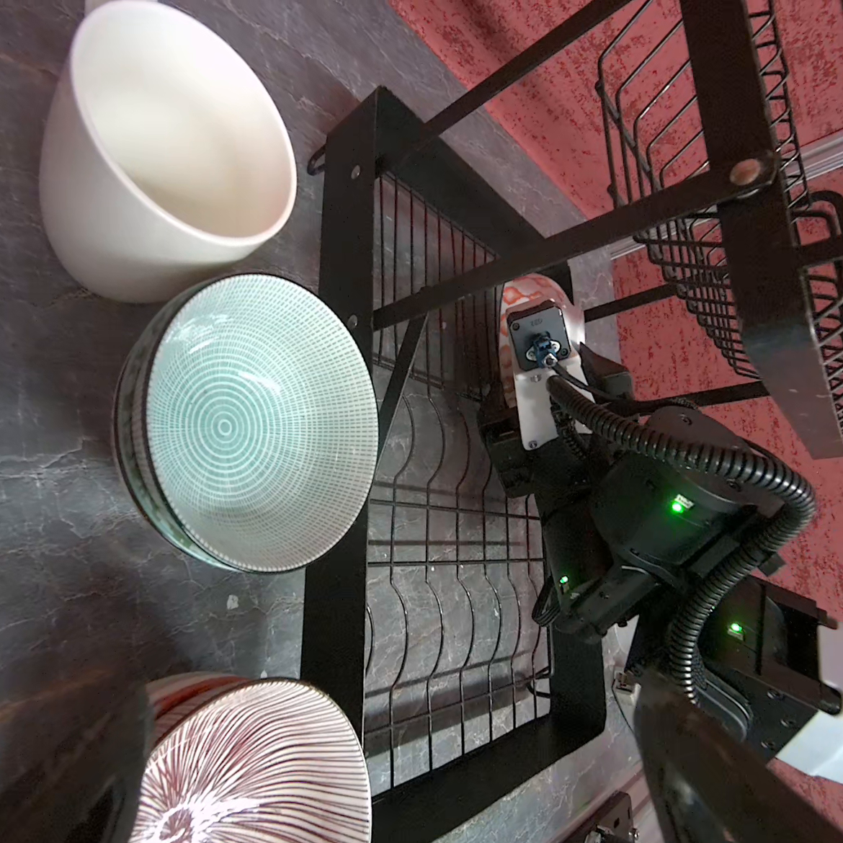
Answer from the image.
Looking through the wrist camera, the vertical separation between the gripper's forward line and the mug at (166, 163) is nine centimetres up.
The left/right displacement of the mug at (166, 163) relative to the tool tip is ten centimetres to the left.
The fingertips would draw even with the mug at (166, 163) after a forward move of twenty centimetres.
